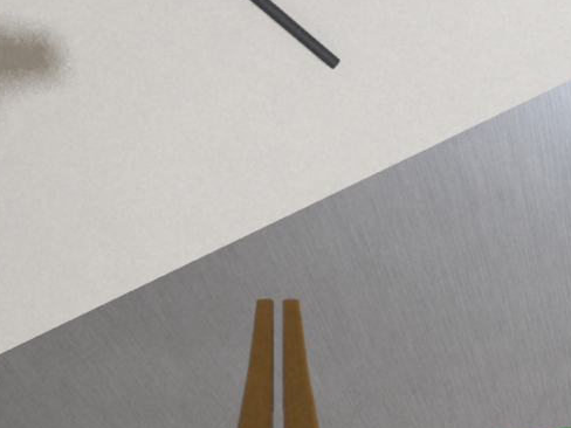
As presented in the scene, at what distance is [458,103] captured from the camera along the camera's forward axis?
223mm

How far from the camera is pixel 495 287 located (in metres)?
0.268

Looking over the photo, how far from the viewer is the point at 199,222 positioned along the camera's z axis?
253mm

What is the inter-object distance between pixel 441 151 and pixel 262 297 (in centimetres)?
9.4

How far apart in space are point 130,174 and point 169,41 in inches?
2.09

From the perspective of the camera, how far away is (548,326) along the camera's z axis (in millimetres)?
280

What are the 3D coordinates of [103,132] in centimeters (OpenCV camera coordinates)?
(-6.3, -2.8, 23.2)

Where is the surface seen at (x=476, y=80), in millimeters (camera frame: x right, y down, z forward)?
(62, -43, 218)

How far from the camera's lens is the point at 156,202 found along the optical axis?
0.813 ft

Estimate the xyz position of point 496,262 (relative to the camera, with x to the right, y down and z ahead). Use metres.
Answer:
(0.082, 0.019, 0.261)

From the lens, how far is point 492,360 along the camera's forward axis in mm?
292

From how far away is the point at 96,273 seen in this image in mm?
268

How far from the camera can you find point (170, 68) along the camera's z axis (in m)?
0.218

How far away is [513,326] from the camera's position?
11.02 inches
